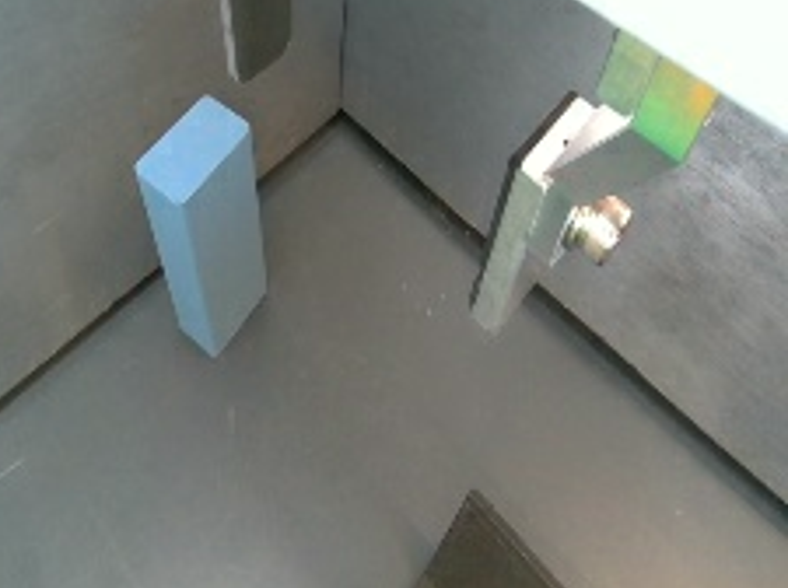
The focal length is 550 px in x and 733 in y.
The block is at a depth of 10 in.
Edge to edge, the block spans 2 in.
